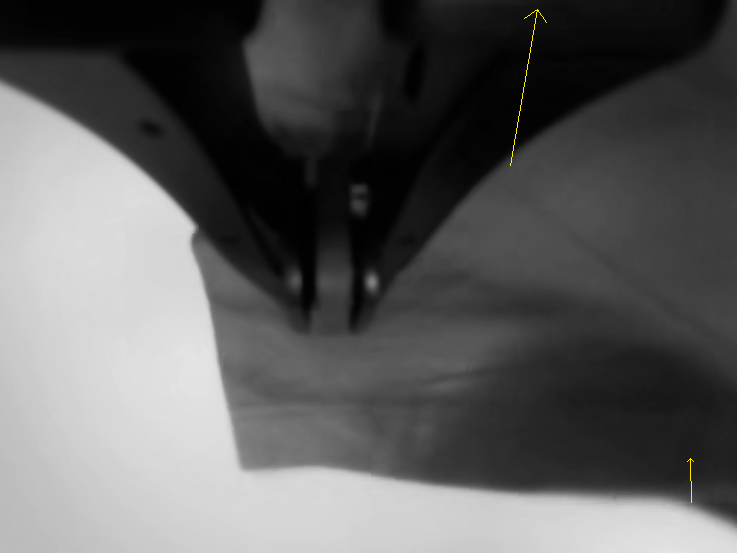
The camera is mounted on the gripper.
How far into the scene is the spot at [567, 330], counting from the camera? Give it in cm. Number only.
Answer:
13.5
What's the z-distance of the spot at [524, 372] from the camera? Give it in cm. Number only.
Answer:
13.7
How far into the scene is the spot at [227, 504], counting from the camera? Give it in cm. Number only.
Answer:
14.5
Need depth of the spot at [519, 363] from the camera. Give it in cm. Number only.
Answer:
13.7
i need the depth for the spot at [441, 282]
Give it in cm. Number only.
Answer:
13.7
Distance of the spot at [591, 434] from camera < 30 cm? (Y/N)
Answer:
Y
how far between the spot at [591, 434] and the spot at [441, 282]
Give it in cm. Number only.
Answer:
6.5
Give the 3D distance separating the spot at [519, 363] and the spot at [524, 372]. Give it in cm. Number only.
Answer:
0.3
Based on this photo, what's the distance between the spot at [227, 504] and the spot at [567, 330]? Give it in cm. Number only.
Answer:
12.8
